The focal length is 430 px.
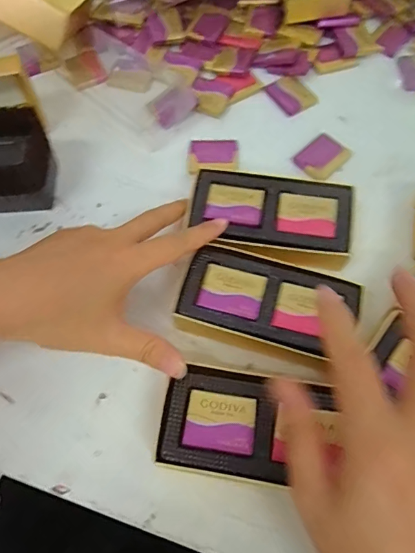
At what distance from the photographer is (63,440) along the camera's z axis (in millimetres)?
272

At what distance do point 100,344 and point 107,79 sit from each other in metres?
0.275

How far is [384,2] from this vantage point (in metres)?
0.419

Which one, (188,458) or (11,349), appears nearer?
(188,458)

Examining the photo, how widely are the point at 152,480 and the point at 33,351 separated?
0.117 metres

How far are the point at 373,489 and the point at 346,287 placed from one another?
13.7 cm

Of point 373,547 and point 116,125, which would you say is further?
point 116,125

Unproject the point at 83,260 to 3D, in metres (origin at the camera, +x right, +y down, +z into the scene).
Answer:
(-0.071, -0.009, 0.247)

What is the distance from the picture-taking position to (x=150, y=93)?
38.9 cm

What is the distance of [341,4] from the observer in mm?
388

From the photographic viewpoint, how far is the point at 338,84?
0.388m

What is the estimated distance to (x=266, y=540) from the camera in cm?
25.0

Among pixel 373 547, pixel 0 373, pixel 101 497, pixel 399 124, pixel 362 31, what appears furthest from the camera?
pixel 362 31

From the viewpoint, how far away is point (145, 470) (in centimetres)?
26.5

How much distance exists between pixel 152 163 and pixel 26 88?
0.374 feet

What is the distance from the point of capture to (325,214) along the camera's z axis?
0.301m

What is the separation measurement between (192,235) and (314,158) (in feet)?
0.471

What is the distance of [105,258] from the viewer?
25.1 centimetres

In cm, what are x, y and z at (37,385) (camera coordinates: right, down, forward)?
(-11.2, 7.2, 28.6)

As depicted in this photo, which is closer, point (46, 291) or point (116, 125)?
point (46, 291)

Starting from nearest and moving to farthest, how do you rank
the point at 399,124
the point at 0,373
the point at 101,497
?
the point at 101,497 → the point at 0,373 → the point at 399,124

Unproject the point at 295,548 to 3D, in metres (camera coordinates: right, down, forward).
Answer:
(0.050, 0.156, 0.248)

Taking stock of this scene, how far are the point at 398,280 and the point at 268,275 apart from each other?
97mm
